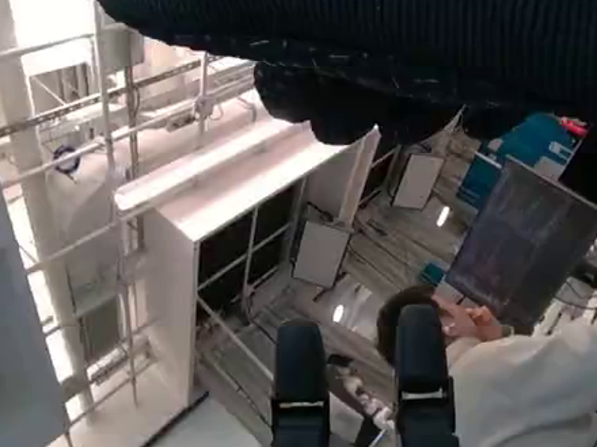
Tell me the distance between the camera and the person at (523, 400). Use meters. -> about 0.800 m
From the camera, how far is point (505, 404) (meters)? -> about 0.805 m
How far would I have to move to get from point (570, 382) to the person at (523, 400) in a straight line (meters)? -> about 0.078 m
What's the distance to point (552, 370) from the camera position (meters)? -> about 0.798 m
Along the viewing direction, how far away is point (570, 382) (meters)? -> about 0.800 m
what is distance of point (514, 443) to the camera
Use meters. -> about 0.803 m
